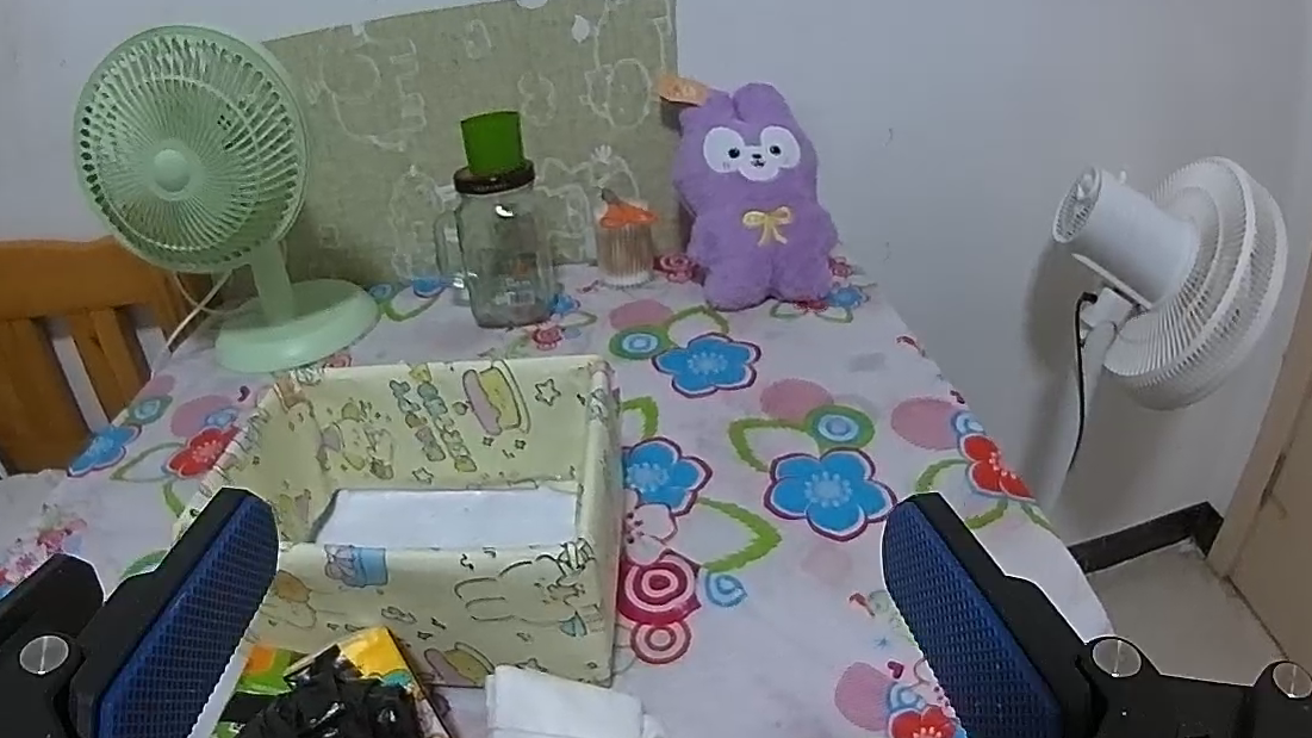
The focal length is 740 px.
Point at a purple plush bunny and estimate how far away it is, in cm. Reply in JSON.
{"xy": [746, 163], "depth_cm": 64.8}
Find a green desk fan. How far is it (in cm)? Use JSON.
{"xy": [190, 130], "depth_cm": 50.4}
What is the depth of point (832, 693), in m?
0.284
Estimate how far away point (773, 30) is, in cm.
69.5
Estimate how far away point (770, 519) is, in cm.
40.0
